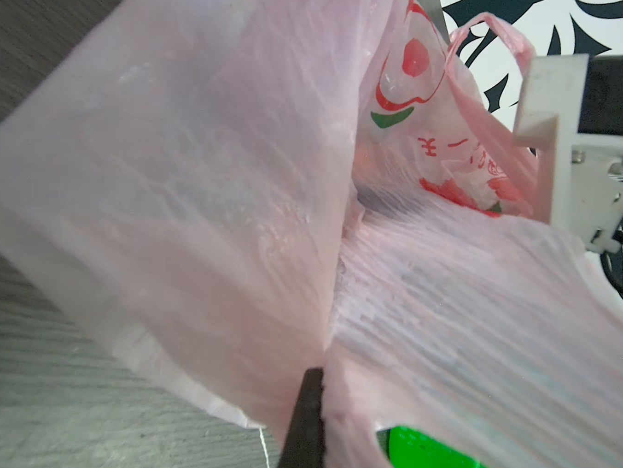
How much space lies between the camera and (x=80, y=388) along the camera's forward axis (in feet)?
0.42

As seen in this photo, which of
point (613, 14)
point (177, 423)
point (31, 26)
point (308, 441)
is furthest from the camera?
point (613, 14)

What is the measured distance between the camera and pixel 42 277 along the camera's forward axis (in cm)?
11.6

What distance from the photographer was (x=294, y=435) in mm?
70

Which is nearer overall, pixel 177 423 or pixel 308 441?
pixel 308 441

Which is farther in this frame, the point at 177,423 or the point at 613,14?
the point at 613,14

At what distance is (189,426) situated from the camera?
0.555 feet

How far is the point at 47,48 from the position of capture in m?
0.11

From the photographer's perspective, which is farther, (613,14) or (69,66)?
(613,14)

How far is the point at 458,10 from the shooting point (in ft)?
1.82

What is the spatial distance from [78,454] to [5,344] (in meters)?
0.05

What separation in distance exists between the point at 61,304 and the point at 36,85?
76mm

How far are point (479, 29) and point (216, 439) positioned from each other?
73.4 centimetres

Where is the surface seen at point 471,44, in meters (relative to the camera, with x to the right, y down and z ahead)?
(0.331, -0.368, 0.608)

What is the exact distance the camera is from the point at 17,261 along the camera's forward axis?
0.11 metres

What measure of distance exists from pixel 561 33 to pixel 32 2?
0.78 meters

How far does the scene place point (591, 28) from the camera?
53.1cm

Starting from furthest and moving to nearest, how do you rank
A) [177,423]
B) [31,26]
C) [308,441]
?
[177,423] → [31,26] → [308,441]

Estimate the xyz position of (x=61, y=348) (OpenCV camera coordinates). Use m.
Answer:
(-0.095, 0.040, 0.122)

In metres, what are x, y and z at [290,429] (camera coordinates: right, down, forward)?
(-0.005, 0.041, 0.072)

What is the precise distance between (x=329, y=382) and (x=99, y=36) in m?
0.15

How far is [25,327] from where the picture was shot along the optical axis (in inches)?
4.47

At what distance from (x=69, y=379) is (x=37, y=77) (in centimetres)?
10.7
